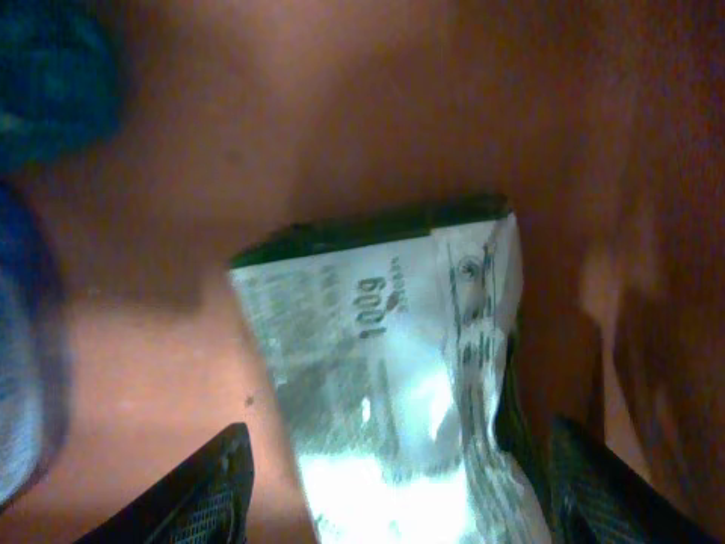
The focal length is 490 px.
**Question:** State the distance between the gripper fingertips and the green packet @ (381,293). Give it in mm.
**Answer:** Roughly 31 millimetres.

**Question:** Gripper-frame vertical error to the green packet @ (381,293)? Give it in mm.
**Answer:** Up by 31 millimetres.

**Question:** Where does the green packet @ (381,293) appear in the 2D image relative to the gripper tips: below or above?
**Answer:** Above.

